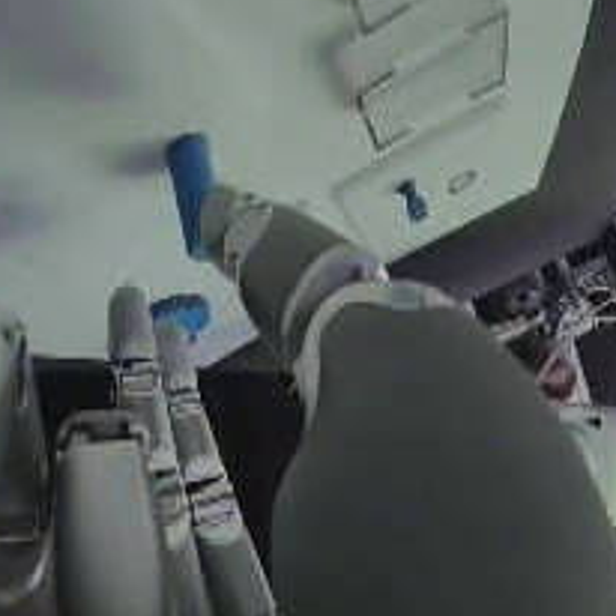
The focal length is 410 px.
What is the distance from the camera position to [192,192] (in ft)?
0.480

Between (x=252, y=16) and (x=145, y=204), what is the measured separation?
9.3 centimetres

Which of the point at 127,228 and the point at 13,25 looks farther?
the point at 127,228

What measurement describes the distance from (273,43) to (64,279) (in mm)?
154

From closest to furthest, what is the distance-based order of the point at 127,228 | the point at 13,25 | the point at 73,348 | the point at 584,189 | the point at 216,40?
the point at 13,25 < the point at 216,40 < the point at 127,228 < the point at 73,348 < the point at 584,189

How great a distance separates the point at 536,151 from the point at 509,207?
0.303ft

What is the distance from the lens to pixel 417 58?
0.489 ft

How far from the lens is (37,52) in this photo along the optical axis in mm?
105

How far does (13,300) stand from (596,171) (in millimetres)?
510

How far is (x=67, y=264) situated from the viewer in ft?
0.648

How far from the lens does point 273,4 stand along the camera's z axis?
0.429 feet

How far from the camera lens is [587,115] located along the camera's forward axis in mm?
260

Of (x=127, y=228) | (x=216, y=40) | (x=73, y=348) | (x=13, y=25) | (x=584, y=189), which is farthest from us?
(x=584, y=189)

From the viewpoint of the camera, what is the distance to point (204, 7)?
0.401 ft

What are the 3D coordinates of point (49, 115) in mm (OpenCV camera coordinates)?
(-92, -60, 125)

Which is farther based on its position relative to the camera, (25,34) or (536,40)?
(536,40)

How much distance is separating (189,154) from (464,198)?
0.237 m

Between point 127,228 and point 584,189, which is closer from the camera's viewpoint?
point 127,228

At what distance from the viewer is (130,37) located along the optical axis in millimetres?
119

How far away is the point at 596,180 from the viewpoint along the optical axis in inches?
15.16

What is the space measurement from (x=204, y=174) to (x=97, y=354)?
211 mm

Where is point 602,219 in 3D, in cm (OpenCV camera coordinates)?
(44.9, -12.6, 53.0)

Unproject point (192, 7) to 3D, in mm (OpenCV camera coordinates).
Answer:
(-36, -82, 120)
